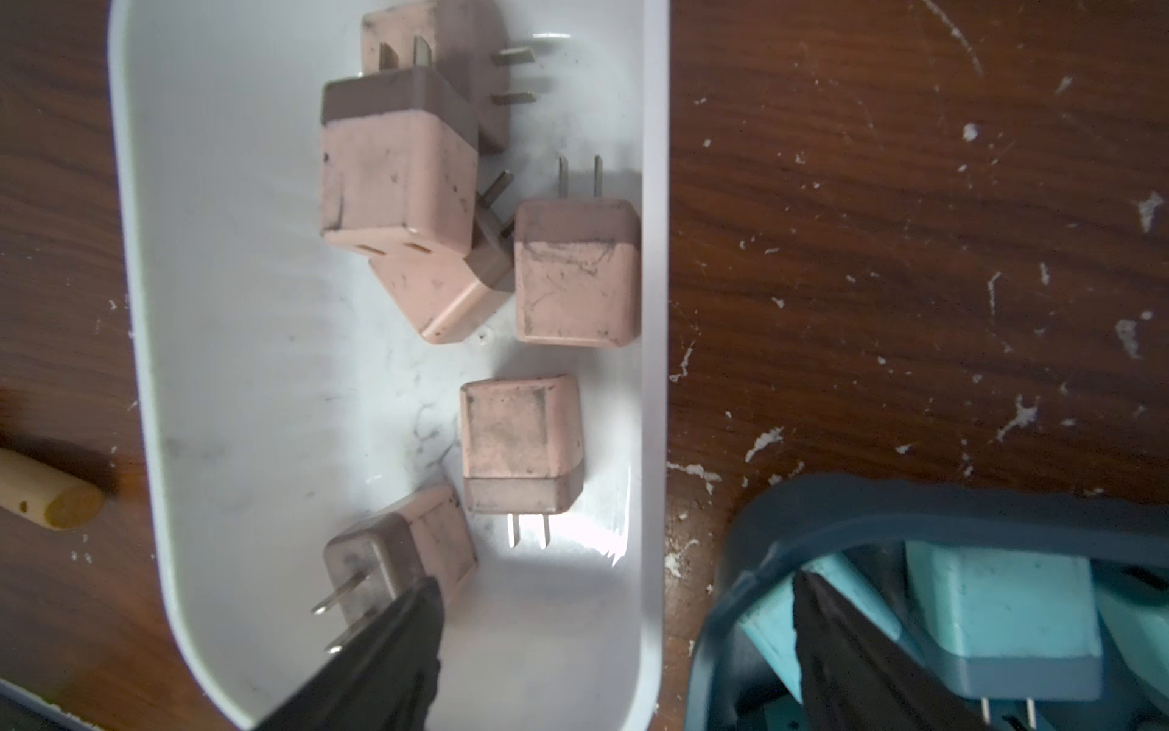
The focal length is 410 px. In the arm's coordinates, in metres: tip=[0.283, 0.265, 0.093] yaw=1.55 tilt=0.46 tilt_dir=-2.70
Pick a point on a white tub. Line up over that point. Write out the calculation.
White tub: at (298, 397)
Where the gripper would land: (646, 492)
Gap right in the image ≈ -0.136 m
Gap up in the image ≈ 0.036 m
Image right, in the arm's axes = (cos(yaw), sin(yaw)) = (cos(1.55), sin(1.55)) = (0.021, 1.000)
Image up, in the arm's axes = (-sin(yaw), cos(yaw)) = (-1.000, 0.021)
Move = gap right × image right + gap up × image up = -0.136 × (0.021, 1.000) + 0.036 × (-1.000, 0.021) = (-0.039, -0.135) m
New position = tip + move = (0.283, 0.265) + (-0.039, -0.135) = (0.244, 0.130) m
Distance to move = √((-0.039)² + (-0.135)²) = 0.141 m
Already lined up (within 0.02 m)? 0.141 ≥ 0.02, so no
